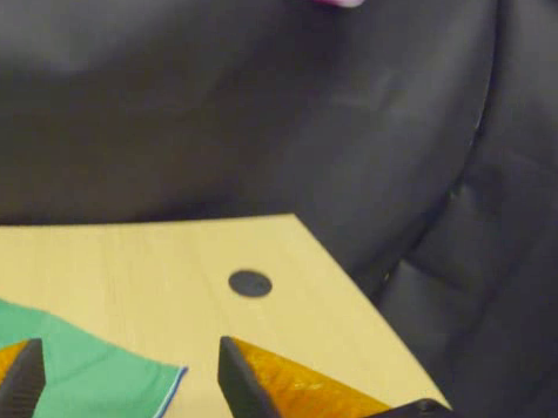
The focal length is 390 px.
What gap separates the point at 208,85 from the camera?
439 mm

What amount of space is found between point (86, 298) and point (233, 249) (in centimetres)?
21.8

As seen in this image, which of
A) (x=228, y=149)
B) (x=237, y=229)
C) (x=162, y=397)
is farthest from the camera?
(x=237, y=229)

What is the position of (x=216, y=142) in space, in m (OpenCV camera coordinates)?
(-0.082, -0.101, 0.496)

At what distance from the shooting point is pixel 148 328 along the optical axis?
350mm

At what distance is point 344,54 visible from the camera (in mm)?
502

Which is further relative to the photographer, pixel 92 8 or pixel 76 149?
pixel 76 149

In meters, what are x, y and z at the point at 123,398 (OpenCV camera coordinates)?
(-0.114, 0.189, 0.266)

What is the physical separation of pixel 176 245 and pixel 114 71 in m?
0.270

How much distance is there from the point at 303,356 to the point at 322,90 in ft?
1.273

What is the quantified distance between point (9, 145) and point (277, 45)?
371mm

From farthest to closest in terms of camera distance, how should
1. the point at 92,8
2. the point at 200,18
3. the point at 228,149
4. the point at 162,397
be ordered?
the point at 228,149
the point at 200,18
the point at 92,8
the point at 162,397

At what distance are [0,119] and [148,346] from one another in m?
0.337

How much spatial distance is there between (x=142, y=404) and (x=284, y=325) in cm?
18.4

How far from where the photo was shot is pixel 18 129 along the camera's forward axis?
351 mm

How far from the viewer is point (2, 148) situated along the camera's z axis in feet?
1.162

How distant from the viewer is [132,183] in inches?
18.64

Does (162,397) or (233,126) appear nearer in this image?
(162,397)

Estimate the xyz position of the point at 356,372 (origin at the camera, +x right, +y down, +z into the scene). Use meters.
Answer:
(0.099, 0.191, 0.364)

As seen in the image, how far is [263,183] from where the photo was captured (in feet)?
1.892

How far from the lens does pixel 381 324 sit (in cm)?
44.3

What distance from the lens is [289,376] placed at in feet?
0.389

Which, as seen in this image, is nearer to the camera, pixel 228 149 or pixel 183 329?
pixel 183 329
